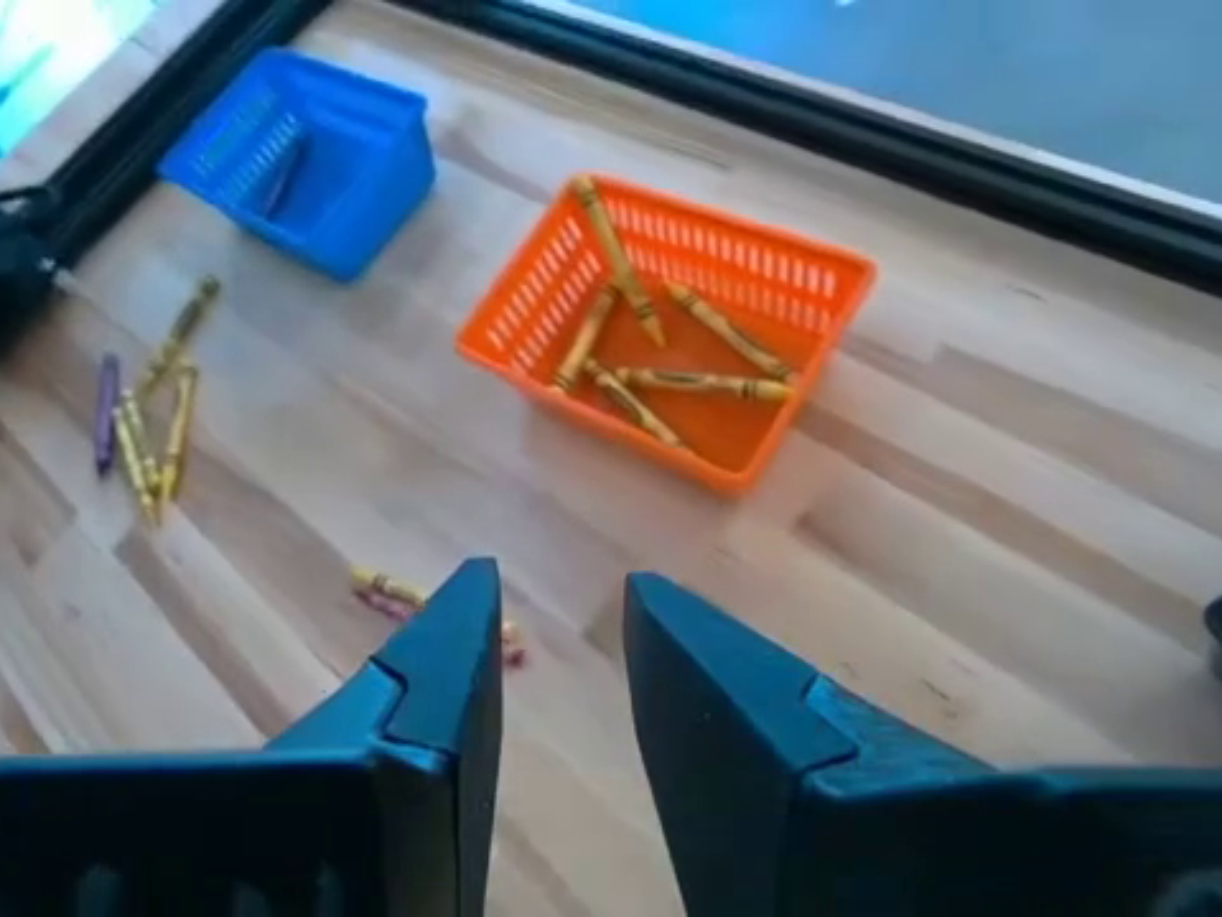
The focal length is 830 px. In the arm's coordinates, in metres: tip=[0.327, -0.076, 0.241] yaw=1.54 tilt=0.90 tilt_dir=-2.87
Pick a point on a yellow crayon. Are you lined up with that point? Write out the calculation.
Yellow crayon: at (581, 187)
Going straight down, the gripper lands at: (759, 795)
Gap right in the image ≈ -0.040 m
Gap up in the image ≈ 0.269 m
Image right, in the arm's axes = (cos(yaw), sin(yaw)) = (cos(1.54), sin(1.54)) = (0.031, 1.000)
Image up, in the arm's axes = (-sin(yaw), cos(yaw)) = (-1.000, 0.031)
Move = gap right × image right + gap up × image up = -0.040 × (0.031, 1.000) + 0.269 × (-1.000, 0.031) = (-0.270, -0.032) m
Target = tip + move = (0.327, -0.076) + (-0.270, -0.032) = (0.057, -0.108) m
Length of the move = √((-0.270)² + (-0.032)²) = 0.272 m
Lined up (within 0.02 m)? 0.272 ≥ 0.02, so no
